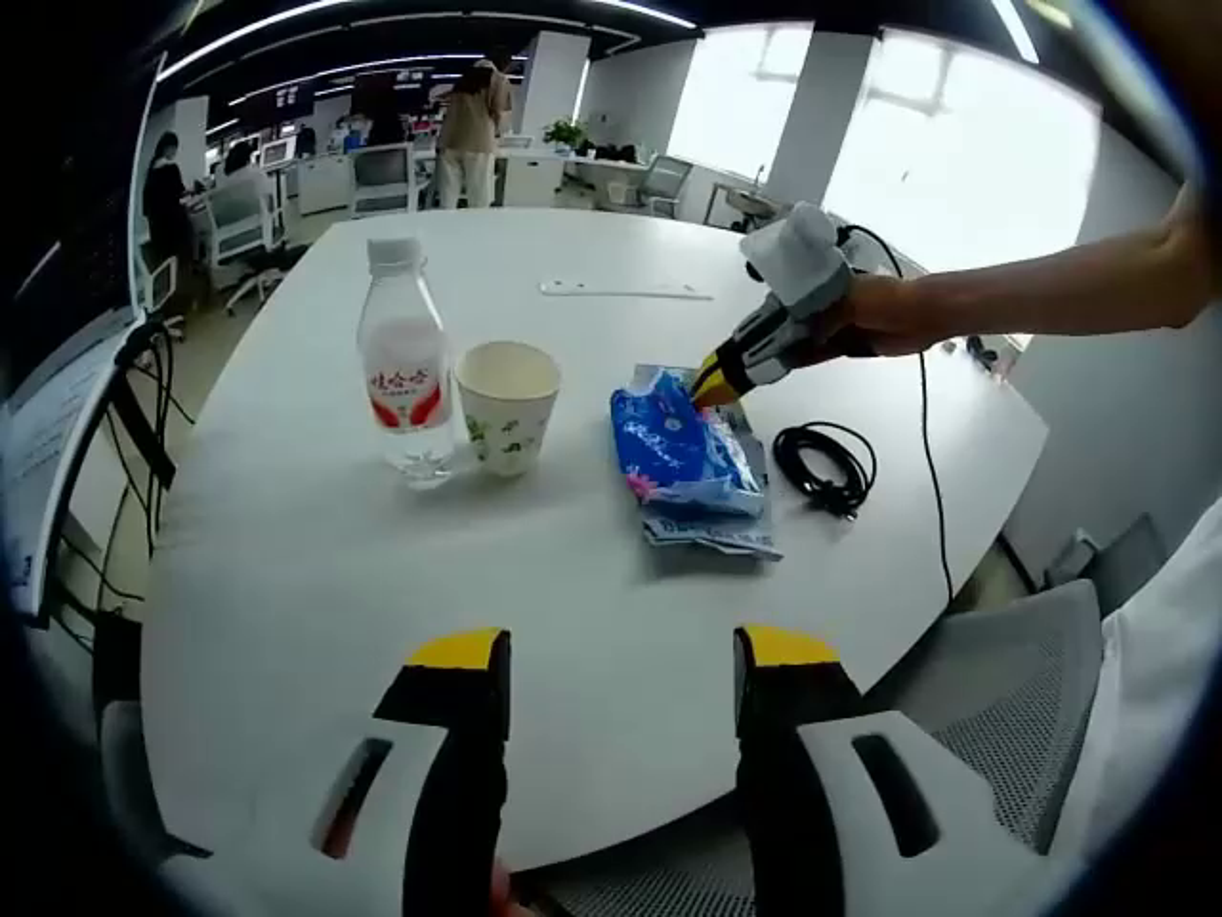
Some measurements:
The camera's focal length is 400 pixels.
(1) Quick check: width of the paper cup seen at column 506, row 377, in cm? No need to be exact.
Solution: The paper cup seen at column 506, row 377: about 6 centimetres.
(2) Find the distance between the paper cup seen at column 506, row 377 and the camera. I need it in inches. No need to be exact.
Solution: About 11 inches from the camera.
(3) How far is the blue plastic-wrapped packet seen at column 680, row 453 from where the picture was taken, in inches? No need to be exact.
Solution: 12 inches.
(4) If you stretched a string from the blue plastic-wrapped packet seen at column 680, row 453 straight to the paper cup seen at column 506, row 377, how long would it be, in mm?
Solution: Around 144 millimetres.
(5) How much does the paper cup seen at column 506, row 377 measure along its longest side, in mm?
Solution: Probably 87 millimetres.
